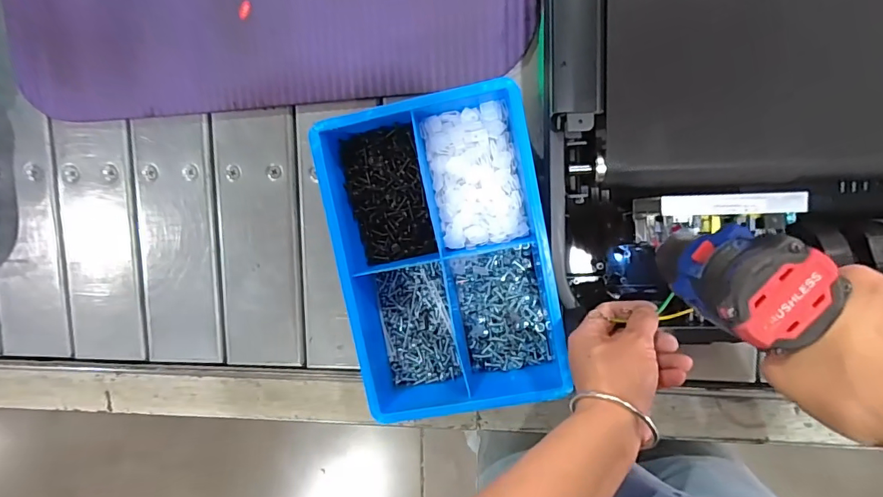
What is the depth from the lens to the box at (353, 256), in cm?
46.9
